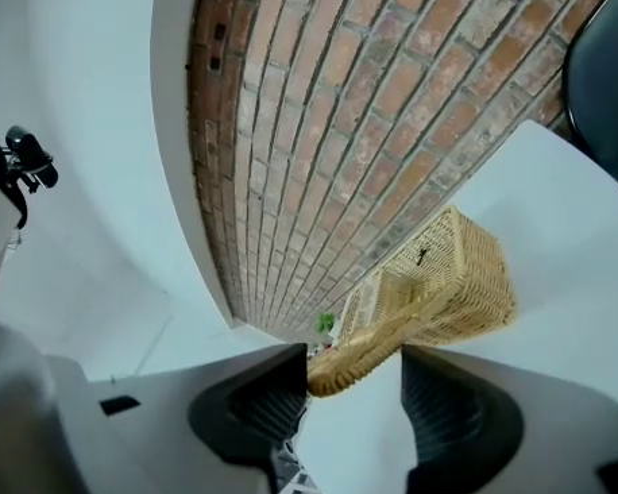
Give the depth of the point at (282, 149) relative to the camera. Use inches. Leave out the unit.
19
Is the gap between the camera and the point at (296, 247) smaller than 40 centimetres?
No.
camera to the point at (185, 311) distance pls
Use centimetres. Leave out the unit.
219
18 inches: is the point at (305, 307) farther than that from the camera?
Yes.
